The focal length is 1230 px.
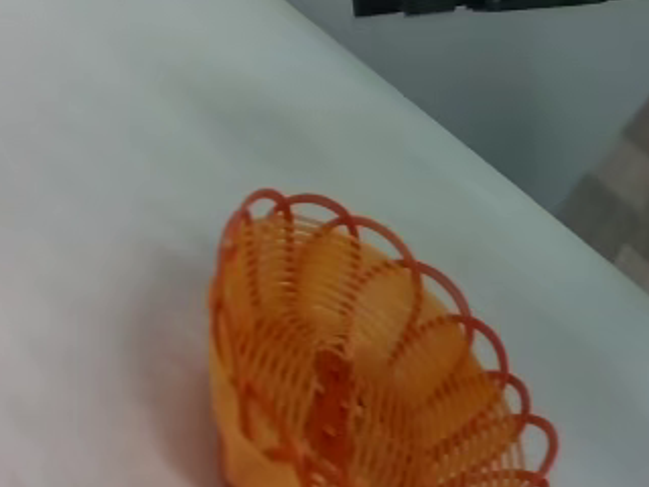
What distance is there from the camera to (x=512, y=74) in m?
0.838

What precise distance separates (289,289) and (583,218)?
8.763 ft

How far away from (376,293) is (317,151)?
19.5 cm

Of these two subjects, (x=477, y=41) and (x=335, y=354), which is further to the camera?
(x=477, y=41)

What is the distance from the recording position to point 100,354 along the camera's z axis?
416mm

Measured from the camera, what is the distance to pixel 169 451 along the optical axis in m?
0.399

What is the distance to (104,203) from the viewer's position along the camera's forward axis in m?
0.490

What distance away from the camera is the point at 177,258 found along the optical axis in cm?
49.3

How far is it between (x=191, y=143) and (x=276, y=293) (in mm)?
142

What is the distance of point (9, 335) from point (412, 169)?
37.4cm

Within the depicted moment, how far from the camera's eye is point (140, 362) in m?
0.426

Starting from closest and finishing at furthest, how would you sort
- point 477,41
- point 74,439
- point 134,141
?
point 74,439 → point 134,141 → point 477,41

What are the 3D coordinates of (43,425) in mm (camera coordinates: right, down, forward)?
(-82, 53, 374)

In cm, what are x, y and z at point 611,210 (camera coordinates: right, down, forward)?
(76.5, -8.8, 326.6)

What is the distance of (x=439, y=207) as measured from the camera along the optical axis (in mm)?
705

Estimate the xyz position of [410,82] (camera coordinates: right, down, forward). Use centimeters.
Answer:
(6.1, -11.4, 86.4)

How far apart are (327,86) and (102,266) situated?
0.331 metres

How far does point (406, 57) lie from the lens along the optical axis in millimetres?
855

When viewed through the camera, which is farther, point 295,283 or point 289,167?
point 289,167

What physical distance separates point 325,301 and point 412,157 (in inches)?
11.28

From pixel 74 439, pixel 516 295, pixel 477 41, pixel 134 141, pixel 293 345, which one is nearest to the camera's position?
pixel 74 439

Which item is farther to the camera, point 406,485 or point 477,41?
point 477,41

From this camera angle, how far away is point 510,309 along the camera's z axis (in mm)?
652
